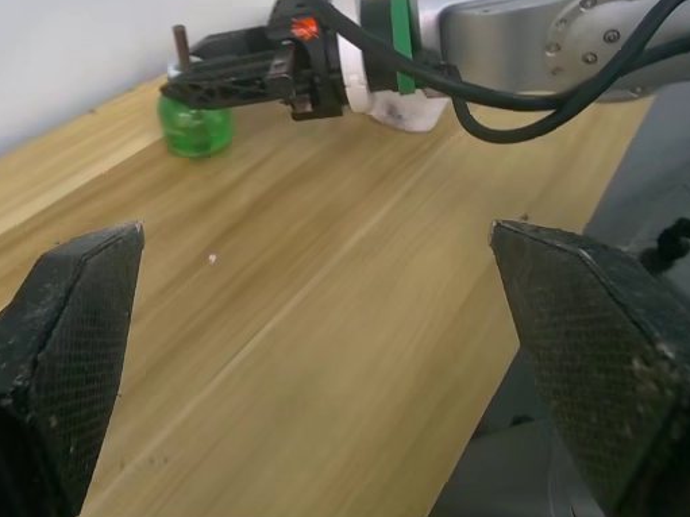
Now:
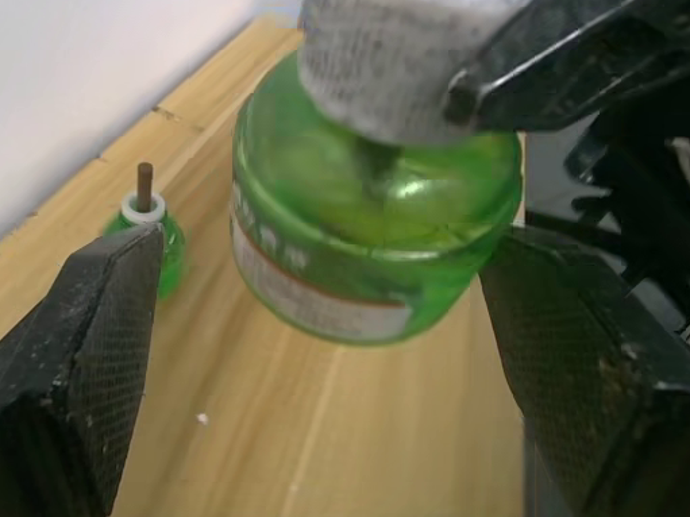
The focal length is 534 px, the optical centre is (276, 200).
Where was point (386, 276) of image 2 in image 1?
moved
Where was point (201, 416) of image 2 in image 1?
[212, 256]
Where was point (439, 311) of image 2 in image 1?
moved
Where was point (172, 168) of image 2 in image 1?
hidden
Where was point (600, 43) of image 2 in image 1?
on the gripper
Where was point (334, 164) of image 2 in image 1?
moved
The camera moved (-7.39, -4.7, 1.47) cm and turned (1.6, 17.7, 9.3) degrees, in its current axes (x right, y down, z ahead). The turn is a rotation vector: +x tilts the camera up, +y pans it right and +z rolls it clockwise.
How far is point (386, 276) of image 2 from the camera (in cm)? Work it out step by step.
Match in image 1: it moved, so can't triangulate
Estimated depth ≈ 7.9 cm
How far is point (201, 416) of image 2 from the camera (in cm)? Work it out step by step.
Match in image 1: (212, 256)
Lens distortion: small
Corrected for the turn = (212, 256) rotated by (-1.6, -17.7, -9.3) degrees = (45, 302)
Parallax in x = 45 - 201 = -156 px
Pixels from centre = 45 - 276 = -231 px
Depth = (focal length · move right - pixels from centre · move ahead) / parallax = (534 · (-7.39) - (-231) · 1.47) / (-156) = (-3946.26 - (-339.57)) / (-156) = -3606.69 / (-156) = 23.1 cm
